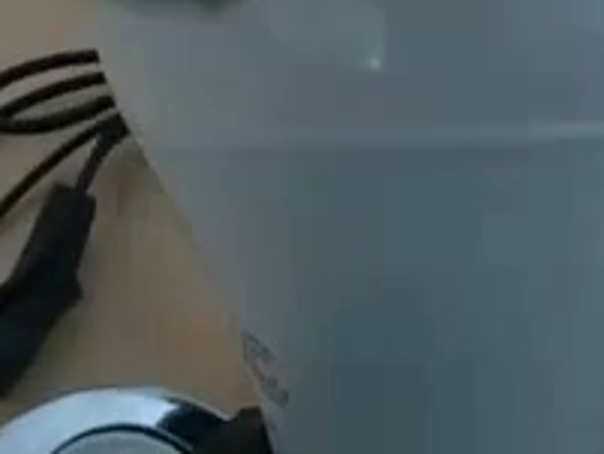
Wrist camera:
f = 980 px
**Question:** Quick one: how much further out is the spot at 76,178 than the spot at 476,257? [inches]
**Answer:** about 9.4 inches

**Question:** Quick one: how much further out is the spot at 145,260 than the spot at 446,437? [inches]
**Answer:** about 8.8 inches

**Question:** Quick one: how much further out is the spot at 268,395 than the spot at 458,178? [inches]
**Answer:** about 0.8 inches

**Question:** distance camera the spot at 380,260
[inches]
**Answer:** about 2.8 inches

**Question:** How far off is the spot at 380,260 from the spot at 268,395? [inches]
**Answer:** about 0.9 inches

**Question:** Please give distance of the spot at 76,178 from the spot at 145,260. [inches]
**Answer:** about 1.3 inches

**Question:** What is the Euclidean distance between the spot at 446,437 and the spot at 458,178? [inches]
**Answer:** about 0.9 inches

